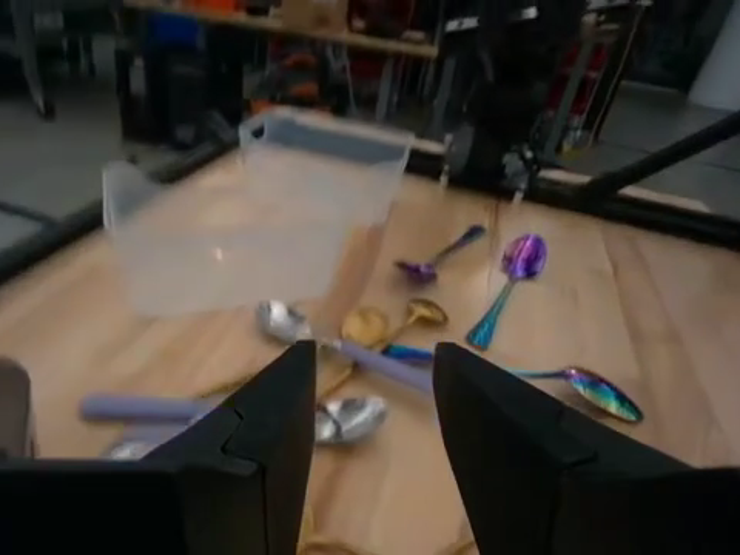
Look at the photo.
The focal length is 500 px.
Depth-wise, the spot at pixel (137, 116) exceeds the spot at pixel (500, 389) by 2879mm.
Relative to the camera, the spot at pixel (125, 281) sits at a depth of 424mm.
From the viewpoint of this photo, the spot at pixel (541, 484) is 65mm away.
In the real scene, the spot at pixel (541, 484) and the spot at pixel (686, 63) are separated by 6628mm, point to point.
